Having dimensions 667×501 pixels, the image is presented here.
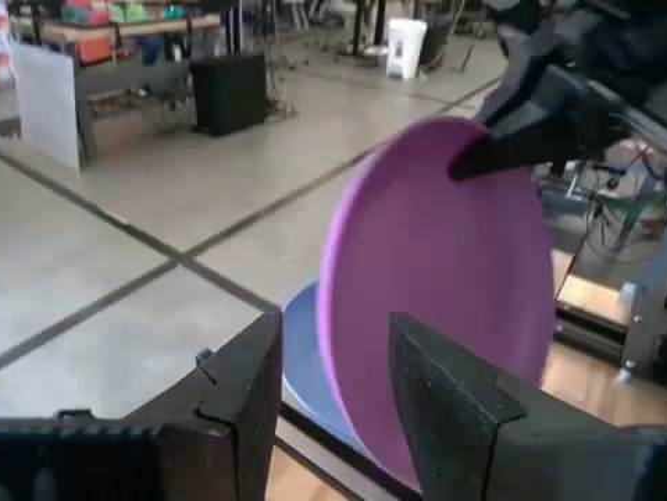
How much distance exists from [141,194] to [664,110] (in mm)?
2932

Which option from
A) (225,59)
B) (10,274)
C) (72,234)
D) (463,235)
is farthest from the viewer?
(225,59)

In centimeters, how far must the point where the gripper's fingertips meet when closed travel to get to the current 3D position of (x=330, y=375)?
8.8

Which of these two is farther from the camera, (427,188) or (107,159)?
(107,159)

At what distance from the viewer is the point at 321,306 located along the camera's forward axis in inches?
7.62

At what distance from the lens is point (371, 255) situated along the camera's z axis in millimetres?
234

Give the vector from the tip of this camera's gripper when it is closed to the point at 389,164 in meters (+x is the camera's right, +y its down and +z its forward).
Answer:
(0.026, -0.064, 0.123)

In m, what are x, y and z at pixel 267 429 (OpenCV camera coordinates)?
(-0.012, 0.032, 0.081)

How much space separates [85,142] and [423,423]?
3.516 m

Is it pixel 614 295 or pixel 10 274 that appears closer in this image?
pixel 614 295

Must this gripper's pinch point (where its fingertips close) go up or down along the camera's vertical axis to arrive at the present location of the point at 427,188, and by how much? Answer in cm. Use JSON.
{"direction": "up", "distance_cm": 5.6}

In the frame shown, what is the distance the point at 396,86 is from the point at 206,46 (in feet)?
7.438

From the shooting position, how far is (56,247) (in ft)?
7.317

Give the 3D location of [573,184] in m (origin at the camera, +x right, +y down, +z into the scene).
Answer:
(1.339, -0.370, 2.619)

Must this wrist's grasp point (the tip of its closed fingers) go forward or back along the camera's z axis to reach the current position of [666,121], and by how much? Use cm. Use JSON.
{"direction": "forward", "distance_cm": 8.8}

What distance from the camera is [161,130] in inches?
146.04

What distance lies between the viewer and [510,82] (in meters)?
0.262

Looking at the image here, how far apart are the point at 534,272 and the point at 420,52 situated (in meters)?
5.404

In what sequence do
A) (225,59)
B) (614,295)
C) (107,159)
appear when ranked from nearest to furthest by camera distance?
1. (614,295)
2. (107,159)
3. (225,59)

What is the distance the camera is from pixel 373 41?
18.579 ft

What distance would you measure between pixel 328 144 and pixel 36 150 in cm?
226.1

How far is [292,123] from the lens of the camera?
411.8 centimetres

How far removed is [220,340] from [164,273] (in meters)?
0.560

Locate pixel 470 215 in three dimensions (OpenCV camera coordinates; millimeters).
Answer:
(85, -22, 289)

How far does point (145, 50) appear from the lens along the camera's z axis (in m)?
3.452

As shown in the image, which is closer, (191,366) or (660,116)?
(660,116)

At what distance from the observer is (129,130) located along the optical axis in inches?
144.77
